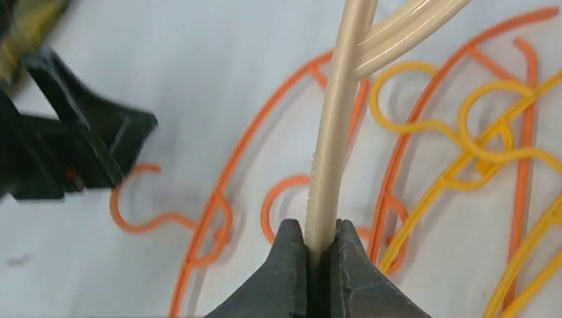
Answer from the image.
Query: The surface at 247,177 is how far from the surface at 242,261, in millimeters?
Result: Approximately 70 mm
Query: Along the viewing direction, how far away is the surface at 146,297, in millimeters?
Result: Approximately 420 mm
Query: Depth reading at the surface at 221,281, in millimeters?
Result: Approximately 397 mm
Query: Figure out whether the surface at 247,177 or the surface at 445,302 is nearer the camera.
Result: The surface at 445,302
